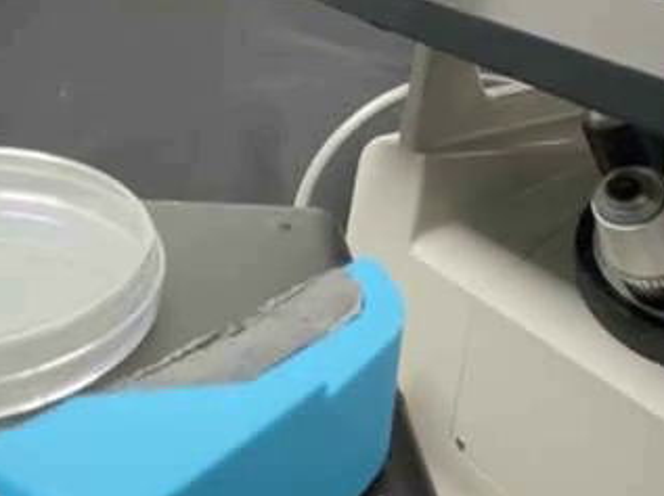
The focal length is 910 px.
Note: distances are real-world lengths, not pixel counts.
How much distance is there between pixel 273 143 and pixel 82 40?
0.29m

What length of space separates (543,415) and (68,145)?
17.63 inches

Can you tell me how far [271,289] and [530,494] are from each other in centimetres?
11.6

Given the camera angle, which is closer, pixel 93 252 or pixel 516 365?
pixel 93 252

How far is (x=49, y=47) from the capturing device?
81.7cm

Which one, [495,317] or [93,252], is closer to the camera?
[93,252]

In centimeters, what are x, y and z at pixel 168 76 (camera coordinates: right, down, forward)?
(-14.3, -15.0, 78.1)

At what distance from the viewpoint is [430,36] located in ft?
0.75

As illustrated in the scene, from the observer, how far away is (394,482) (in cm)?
16.6

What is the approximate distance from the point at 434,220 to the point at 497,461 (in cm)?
7.8

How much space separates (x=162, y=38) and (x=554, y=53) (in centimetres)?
72.8

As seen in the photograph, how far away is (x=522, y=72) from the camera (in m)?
0.21

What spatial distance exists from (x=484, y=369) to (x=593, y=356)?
3.8cm

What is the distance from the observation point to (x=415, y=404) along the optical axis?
0.32m

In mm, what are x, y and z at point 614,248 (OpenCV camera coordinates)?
(69, 0, 234)

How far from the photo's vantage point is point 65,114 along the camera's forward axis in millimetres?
675

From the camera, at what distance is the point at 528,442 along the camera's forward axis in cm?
27.7

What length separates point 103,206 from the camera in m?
0.22

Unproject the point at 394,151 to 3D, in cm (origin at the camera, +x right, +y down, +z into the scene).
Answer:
(2.1, -3.2, 30.4)

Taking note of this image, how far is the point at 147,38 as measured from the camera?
870 millimetres

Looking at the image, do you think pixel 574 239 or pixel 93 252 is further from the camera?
pixel 574 239
